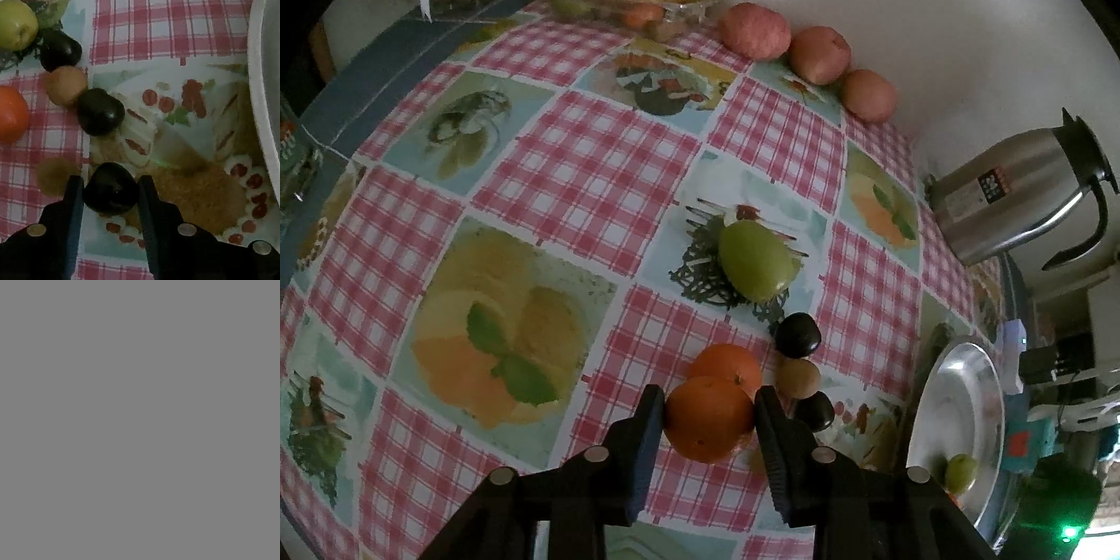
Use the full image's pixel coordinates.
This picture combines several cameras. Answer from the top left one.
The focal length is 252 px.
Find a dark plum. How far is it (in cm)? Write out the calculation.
Pixel: (111, 188)
Opposite edges: (99, 214), (126, 169)
Size in pixels = √((126 - 99)² + (214 - 169)²) = 52 px
True size ≈ 2.6 cm
Distance = focal length · true size / size in pixels = 252 · 2.6 / 52 = 12.6 cm
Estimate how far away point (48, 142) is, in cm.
16.1
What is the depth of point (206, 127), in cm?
13.0
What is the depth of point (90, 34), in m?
0.17
